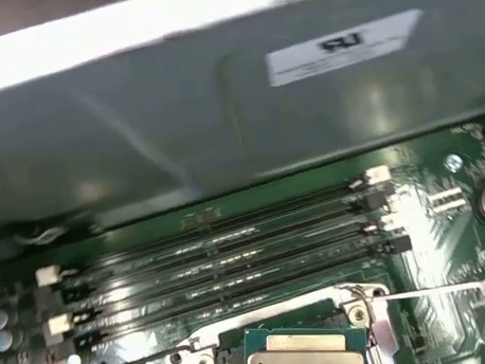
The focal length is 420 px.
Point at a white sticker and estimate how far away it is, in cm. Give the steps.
Pixel: (377, 38)
Edge pixels: (268, 71), (414, 27)
Span in pixels = √((414 - 268)² + (71 - 27)²) = 152 px
Actual span ≈ 3.1 cm
Distance = focal length × actual span / span in pixels = 420 × 3.1 / 152 = 8.6 cm
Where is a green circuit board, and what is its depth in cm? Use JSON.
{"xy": [153, 279], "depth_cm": 18.6}
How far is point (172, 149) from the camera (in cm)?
11.9
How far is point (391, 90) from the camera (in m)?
0.123
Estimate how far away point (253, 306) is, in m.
0.186
